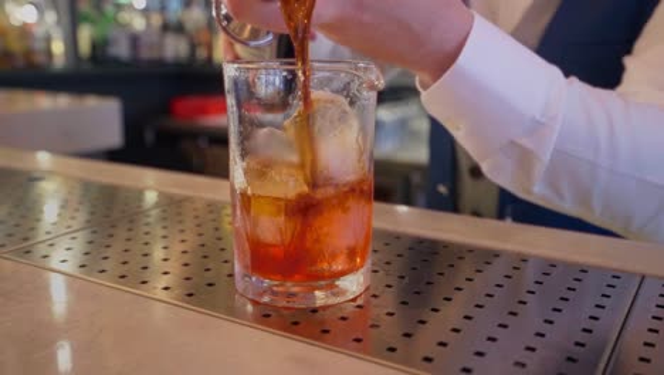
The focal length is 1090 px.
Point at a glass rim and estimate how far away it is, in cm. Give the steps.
Location: (318, 67)
Edges: (223, 63), (382, 74)
Size in pixels = sqrt((382 - 223)^2 + (74 - 63)^2) = 159 px
Real size ≈ 9.2 cm
Distance from the camera = focal length * real size / size in pixels = 1090 * 9.2 / 159 = 63.1 cm
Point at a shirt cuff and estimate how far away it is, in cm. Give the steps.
Location: (493, 91)
Edges: (450, 131), (534, 54)
Size in pixels = sqrt((534 - 450)^2 + (131 - 54)^2) = 114 px
Real size ≈ 8.0 cm
Distance from the camera = focal length * real size / size in pixels = 1090 * 8.0 / 114 = 76.5 cm
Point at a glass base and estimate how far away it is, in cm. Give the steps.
Location: (302, 290)
Edges: (237, 290), (368, 286)
Size in pixels = sqrt((368 - 237)^2 + (290 - 286)^2) = 131 px
Real size ≈ 7.7 cm
Distance from the camera = focal length * real size / size in pixels = 1090 * 7.7 / 131 = 64.1 cm
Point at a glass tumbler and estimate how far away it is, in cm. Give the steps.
Location: (301, 179)
Edges: (290, 60), (301, 304)
Size in pixels = sqrt((301 - 290)^2 + (304 - 60)^2) = 244 px
Real size ≈ 14.1 cm
Distance from the camera = focal length * real size / size in pixels = 1090 * 14.1 / 244 = 63.0 cm
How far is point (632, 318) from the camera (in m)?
0.63
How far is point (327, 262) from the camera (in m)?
0.64
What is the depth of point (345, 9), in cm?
68.6
